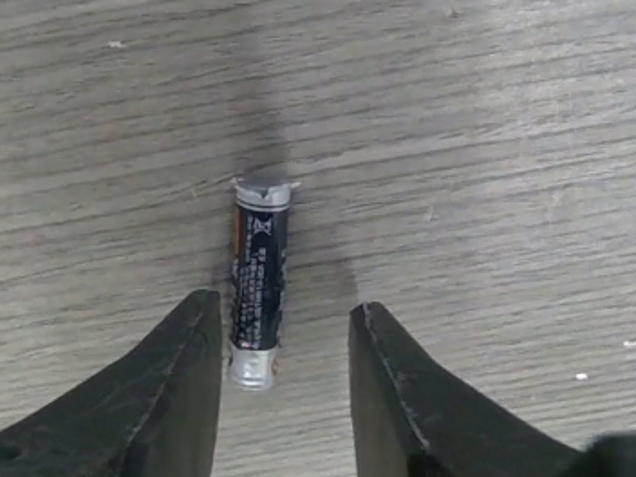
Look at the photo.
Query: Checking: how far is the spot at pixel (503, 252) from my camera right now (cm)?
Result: About 15.6 cm.
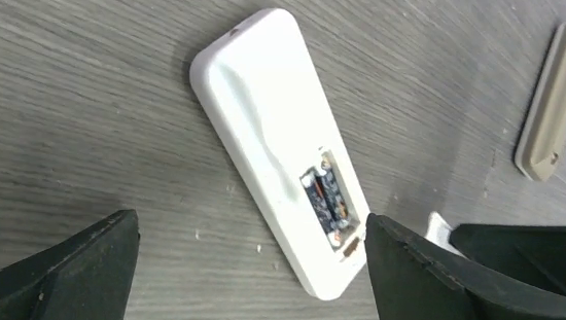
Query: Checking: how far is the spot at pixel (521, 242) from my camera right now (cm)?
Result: About 25.2 cm.
